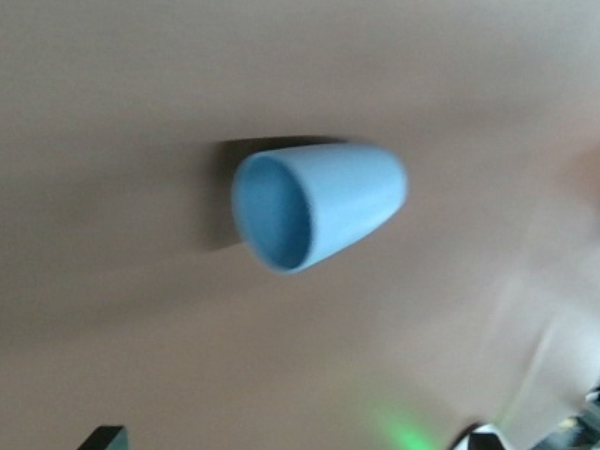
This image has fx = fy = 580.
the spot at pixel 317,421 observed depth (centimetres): 58
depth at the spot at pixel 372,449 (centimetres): 70
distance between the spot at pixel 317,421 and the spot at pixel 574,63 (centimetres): 46
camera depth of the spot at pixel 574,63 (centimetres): 59
